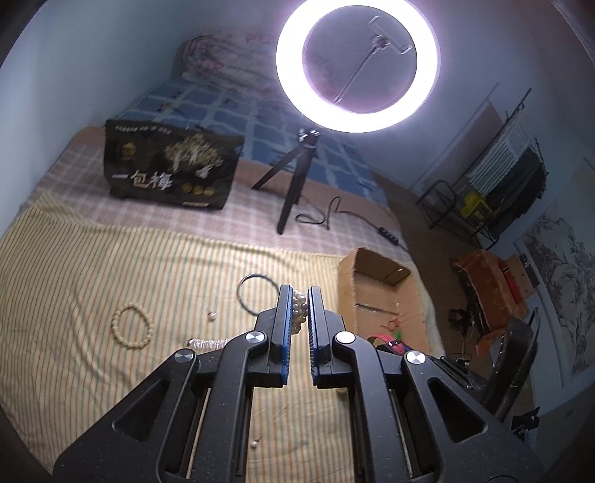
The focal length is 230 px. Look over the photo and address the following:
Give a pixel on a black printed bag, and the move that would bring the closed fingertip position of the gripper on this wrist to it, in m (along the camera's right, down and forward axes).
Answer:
(171, 169), offset (-0.206, -0.141, 0.193)

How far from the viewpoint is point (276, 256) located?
39.6cm

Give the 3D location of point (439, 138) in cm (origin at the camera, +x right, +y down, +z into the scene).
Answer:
(130.1, -88.7, 169.0)

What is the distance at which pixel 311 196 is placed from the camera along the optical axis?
583 mm

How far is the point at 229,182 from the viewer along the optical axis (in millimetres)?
376

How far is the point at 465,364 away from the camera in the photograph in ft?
0.67

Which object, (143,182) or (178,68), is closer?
(143,182)

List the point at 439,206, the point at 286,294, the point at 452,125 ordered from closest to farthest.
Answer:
the point at 286,294 → the point at 452,125 → the point at 439,206

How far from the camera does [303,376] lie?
0.28 m

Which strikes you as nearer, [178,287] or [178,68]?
[178,287]

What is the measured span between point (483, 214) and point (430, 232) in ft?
2.64

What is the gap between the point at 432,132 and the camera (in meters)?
1.65

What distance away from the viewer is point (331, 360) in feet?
0.24

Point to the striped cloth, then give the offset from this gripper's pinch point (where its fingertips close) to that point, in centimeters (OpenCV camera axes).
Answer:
[112, 268], offset (-26.5, 1.3, 11.5)

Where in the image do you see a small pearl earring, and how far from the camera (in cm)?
(212,316), 28.2 cm

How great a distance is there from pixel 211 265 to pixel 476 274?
181.4 centimetres

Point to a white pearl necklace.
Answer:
(298, 310)

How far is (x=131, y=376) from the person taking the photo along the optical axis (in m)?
0.18

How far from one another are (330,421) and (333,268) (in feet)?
0.95

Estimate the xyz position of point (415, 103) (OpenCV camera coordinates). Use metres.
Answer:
(0.203, -0.227, 0.313)

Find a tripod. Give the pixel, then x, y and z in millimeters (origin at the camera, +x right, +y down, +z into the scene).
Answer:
[294, 186], at (-7, -90, 422)

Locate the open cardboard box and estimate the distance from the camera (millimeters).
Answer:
(376,294), 448 millimeters

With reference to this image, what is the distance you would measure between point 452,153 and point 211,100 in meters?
2.15
